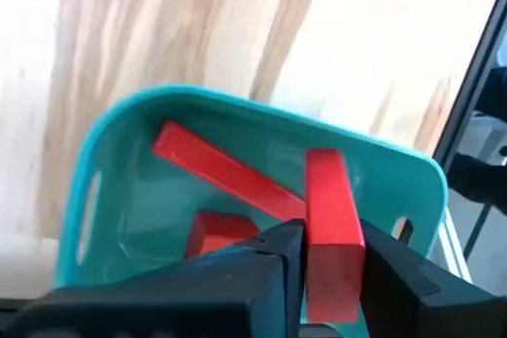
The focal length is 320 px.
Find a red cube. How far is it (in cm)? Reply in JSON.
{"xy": [218, 235], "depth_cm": 15.1}
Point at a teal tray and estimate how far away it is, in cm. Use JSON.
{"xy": [119, 167], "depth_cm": 14.5}
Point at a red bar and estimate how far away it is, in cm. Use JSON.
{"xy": [222, 172], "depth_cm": 15.0}
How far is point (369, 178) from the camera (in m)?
0.19
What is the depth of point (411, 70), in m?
0.21
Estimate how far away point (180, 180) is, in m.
0.16
